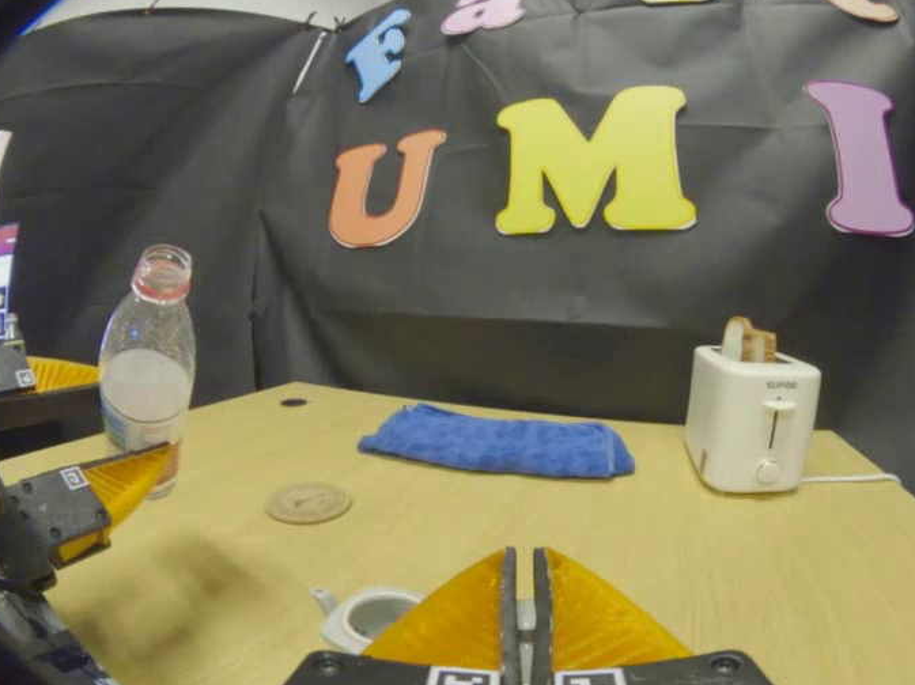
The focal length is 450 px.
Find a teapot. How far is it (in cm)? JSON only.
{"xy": [365, 615], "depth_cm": 19.2}
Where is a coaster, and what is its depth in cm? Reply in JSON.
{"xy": [307, 502], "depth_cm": 41.8}
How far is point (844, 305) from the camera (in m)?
0.57
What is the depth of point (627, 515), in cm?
42.8
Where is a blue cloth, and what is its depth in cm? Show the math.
Location: (501, 442)
Edges: (377, 430), (631, 457)
Apparent size = sqrt((631 - 377)^2 + (457 - 430)^2) = 255 px
True size: about 35.3 cm
Depth = focal length * true size / apparent size = 450 * 35.3 / 255 = 62.3 cm
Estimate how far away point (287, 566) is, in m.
0.30
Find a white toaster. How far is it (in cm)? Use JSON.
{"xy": [751, 419], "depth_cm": 43.8}
